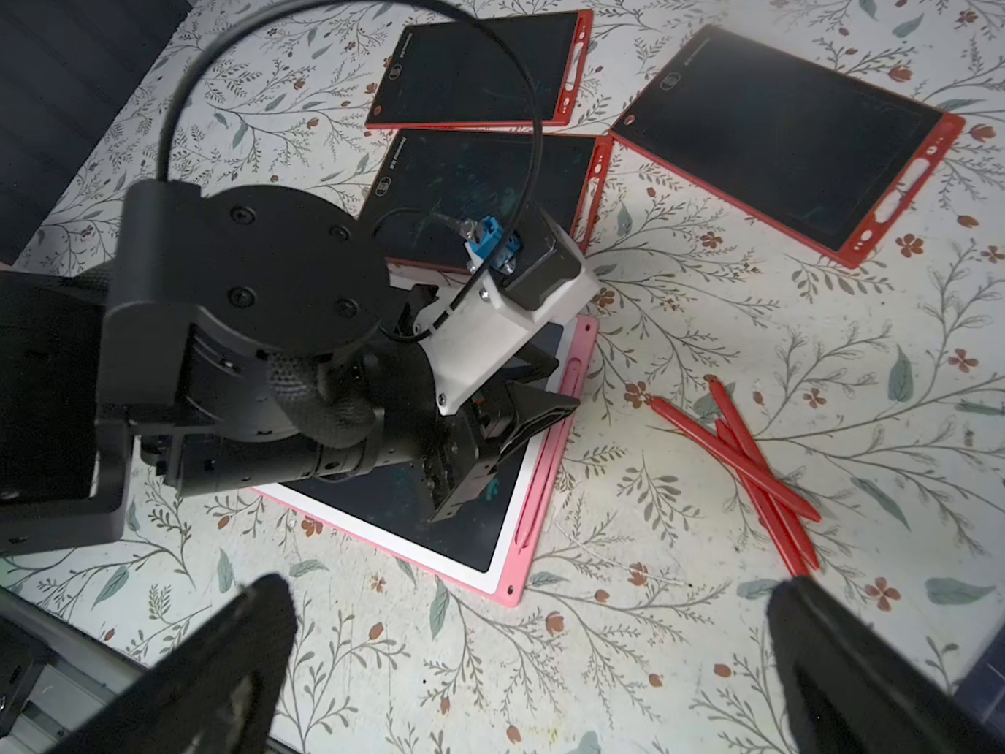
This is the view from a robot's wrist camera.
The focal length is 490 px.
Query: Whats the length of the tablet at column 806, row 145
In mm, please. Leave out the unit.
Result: 222
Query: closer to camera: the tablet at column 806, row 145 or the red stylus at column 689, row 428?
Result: red stylus
